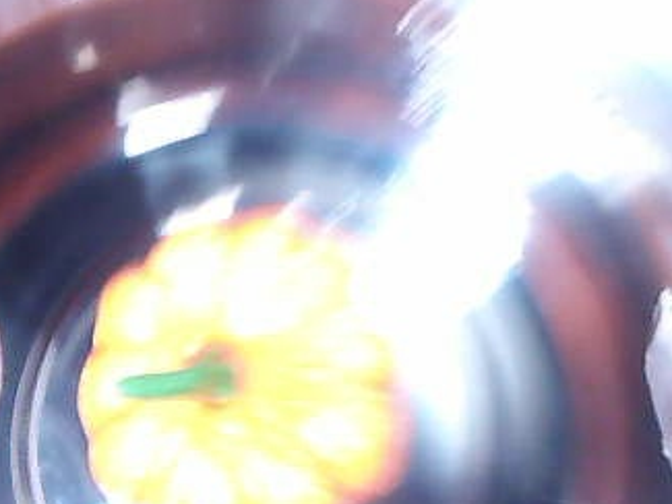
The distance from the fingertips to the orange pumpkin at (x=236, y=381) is 7.6 centimetres.
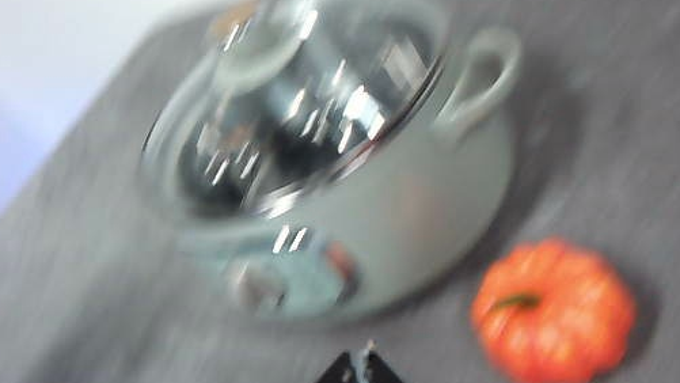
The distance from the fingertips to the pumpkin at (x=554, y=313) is 20.9 centimetres.
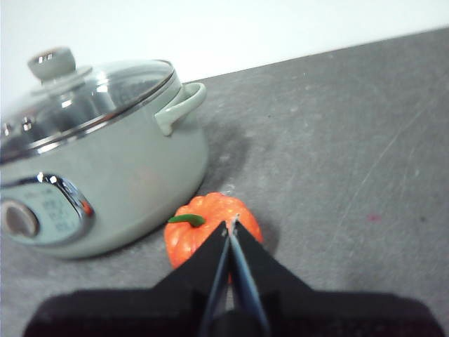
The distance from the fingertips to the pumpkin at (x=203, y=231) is 12.1 centimetres.
